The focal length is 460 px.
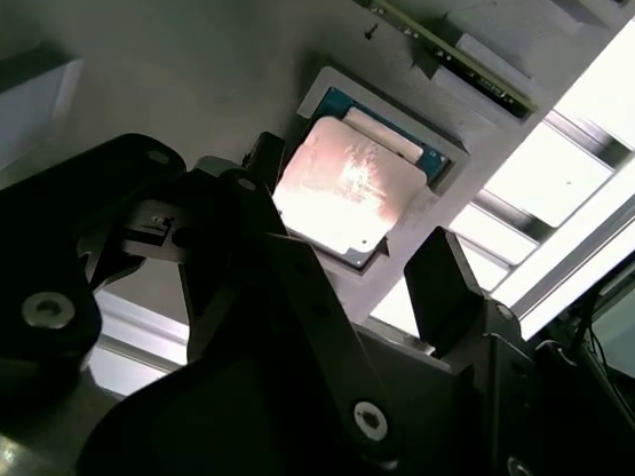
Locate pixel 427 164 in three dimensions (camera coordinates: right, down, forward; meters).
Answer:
(0.037, -0.025, 0.150)

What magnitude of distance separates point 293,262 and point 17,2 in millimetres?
125

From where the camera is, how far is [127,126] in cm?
15.8

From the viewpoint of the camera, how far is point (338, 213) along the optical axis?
15.8 cm

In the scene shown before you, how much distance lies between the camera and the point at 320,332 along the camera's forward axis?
3.03 inches

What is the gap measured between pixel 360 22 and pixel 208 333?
0.102m

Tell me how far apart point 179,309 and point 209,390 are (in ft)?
0.478

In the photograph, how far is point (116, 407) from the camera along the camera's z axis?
2.46 inches

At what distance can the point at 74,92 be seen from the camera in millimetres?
152

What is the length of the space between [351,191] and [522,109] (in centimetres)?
5.8

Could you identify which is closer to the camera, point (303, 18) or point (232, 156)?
point (303, 18)

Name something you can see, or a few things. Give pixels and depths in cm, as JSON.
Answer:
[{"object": "cpu", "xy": [346, 187], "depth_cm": 15.2}]

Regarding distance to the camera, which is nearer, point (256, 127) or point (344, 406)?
point (344, 406)

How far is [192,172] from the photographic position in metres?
0.115

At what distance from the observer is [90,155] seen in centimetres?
9.7

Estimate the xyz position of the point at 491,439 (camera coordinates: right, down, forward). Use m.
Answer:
(0.028, 0.033, 0.073)

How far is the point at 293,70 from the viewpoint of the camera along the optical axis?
0.480 ft
